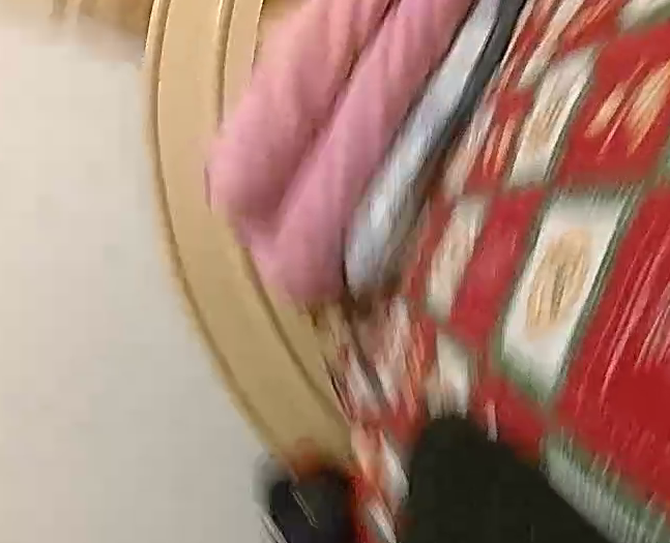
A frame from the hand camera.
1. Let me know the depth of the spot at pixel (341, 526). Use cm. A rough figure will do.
79 cm
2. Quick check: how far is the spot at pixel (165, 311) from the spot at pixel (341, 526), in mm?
460 mm
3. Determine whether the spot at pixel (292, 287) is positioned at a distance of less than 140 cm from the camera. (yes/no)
yes
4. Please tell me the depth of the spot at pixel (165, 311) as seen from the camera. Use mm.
1031 mm
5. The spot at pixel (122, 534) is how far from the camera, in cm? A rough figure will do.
101 cm
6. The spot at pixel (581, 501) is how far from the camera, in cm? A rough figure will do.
19 cm
